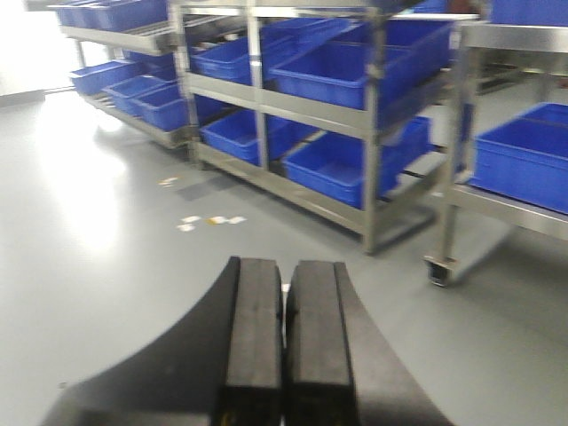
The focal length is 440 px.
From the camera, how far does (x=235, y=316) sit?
3.55 inches

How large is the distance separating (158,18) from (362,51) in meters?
1.501

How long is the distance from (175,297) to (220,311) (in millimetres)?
1543

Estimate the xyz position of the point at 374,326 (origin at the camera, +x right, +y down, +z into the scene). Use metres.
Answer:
(0.021, 0.027, 0.091)

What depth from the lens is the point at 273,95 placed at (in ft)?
5.919

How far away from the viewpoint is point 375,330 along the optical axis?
89 mm

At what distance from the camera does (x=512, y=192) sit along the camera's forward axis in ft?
4.351

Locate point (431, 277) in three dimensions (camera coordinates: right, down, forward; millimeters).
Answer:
(558, 296, 1568)

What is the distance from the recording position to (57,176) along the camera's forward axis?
267.3 centimetres

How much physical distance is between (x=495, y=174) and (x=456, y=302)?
0.450 m

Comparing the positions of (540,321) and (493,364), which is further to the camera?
(540,321)

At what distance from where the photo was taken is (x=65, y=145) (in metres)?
3.172

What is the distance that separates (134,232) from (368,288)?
1090mm

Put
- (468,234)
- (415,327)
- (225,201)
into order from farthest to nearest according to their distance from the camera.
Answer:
(225,201)
(468,234)
(415,327)

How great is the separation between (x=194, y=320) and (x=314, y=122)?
1.633 m

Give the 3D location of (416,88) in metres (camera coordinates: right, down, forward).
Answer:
(0.541, -0.404, 1.680)

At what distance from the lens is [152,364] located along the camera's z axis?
73mm

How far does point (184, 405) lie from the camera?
0.061m

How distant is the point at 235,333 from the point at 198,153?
2.346 meters

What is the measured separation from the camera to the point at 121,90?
9.507 ft

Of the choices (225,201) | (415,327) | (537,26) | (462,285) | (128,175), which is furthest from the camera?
(128,175)

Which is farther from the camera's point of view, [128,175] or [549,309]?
[128,175]

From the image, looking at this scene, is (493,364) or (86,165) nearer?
(493,364)
